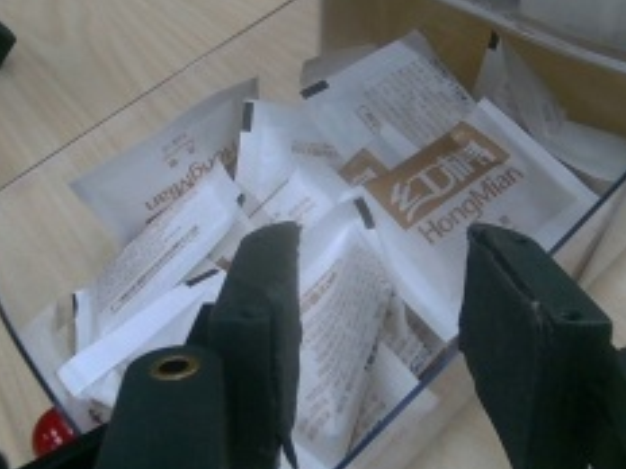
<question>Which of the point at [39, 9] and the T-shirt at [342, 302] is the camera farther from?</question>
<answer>Can't see any T-shirt.</answer>
